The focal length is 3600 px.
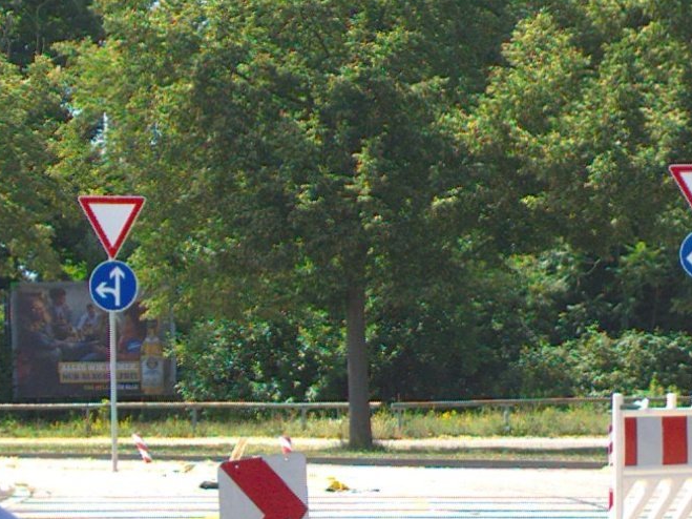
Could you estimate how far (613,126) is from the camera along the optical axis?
54.7 m

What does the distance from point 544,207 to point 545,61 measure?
123 inches

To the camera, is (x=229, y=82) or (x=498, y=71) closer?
(x=229, y=82)

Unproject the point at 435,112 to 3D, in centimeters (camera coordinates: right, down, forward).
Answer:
(149, -243, 6023)

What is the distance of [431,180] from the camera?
58.1m

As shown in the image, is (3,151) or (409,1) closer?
(409,1)

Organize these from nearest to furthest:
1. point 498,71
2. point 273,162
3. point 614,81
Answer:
point 614,81
point 273,162
point 498,71

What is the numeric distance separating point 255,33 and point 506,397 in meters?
15.5

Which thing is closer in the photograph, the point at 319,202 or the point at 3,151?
the point at 319,202

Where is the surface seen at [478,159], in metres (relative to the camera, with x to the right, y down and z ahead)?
(2.17, -1.63, 59.06)

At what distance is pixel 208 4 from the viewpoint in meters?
58.7

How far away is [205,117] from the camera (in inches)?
2349

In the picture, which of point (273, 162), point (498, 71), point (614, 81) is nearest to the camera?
point (614, 81)

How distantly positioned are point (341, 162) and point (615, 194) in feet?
18.1

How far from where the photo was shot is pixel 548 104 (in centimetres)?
5541

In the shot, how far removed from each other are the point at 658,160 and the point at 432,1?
26.3 ft

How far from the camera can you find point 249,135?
193 ft

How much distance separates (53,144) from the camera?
6586 centimetres

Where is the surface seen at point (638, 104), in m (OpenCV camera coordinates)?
(4.44, -2.34, 54.61)

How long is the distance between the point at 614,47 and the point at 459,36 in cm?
566

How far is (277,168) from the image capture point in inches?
2376

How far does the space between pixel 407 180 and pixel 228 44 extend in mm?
3722

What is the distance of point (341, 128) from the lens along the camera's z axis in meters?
58.1
